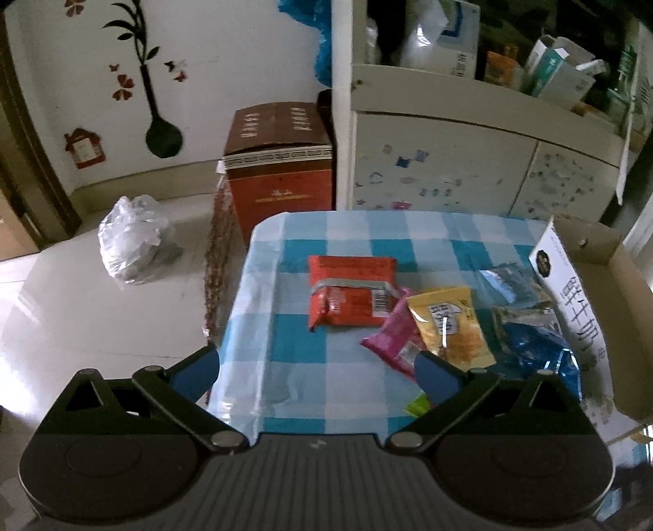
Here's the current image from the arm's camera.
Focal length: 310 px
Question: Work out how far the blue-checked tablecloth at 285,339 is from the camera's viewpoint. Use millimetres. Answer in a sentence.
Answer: In camera coordinates, the blue-checked tablecloth at 285,339 has a depth of 299mm.

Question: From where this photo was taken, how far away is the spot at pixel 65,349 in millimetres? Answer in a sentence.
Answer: The camera sees the spot at pixel 65,349 at a depth of 588mm.

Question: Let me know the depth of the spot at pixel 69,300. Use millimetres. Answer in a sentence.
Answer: The estimated depth of the spot at pixel 69,300 from the camera is 683mm.

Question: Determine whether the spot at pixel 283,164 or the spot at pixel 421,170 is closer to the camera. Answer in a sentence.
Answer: Of the spot at pixel 283,164 and the spot at pixel 421,170, nearest the camera position is the spot at pixel 421,170.

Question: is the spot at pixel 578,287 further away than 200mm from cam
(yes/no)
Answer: Yes

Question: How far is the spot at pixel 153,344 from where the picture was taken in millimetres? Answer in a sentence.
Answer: The spot at pixel 153,344 appears at a camera distance of 605mm.

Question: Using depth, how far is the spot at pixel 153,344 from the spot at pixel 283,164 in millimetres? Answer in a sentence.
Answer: Going straight from the spot at pixel 153,344 to the spot at pixel 283,164 covers 477mm.

